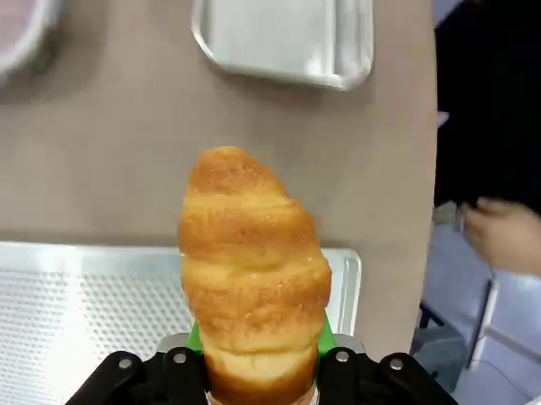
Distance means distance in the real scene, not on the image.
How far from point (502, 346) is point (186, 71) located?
6.857 ft

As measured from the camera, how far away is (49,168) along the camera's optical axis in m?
0.237

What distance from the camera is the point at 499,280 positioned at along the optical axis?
1.513m

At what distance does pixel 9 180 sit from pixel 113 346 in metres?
0.170

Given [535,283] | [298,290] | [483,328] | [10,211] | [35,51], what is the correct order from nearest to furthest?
[298,290] < [35,51] < [10,211] < [483,328] < [535,283]

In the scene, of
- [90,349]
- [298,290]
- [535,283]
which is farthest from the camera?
[535,283]

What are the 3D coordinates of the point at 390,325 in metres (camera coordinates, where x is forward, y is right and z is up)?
(0.323, 0.124, -0.125)

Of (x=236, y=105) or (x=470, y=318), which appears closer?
(x=236, y=105)

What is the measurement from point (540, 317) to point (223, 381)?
247.7cm

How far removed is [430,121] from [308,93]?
0.429ft

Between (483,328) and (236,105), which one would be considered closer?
(236,105)

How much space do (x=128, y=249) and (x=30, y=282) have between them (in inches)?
3.92

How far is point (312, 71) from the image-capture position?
0.275 m

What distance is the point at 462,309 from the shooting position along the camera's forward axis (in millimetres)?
1473

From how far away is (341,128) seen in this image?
11.42 inches

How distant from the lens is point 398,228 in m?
0.313

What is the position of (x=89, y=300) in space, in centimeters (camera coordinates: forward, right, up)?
(25.2, -15.2, -8.1)

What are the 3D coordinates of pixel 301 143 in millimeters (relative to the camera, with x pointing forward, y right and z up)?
(283, 26, 49)

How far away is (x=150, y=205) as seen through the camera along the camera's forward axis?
260mm

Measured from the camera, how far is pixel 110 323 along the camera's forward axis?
258 millimetres

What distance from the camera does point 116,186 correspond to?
0.827 feet

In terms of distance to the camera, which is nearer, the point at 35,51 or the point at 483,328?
the point at 35,51

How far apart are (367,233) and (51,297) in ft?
0.936
